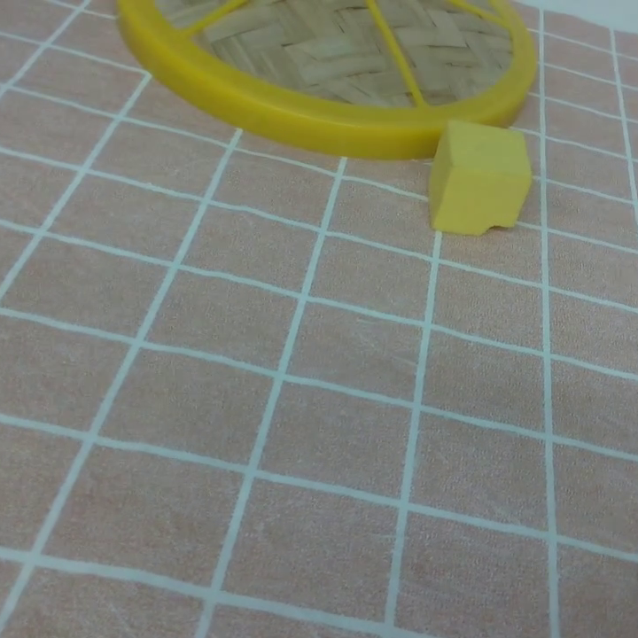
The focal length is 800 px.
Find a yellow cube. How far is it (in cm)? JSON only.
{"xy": [480, 167], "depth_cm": 32.5}
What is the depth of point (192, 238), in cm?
30.4
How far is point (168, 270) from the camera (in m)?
0.289
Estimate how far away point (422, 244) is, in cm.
33.5
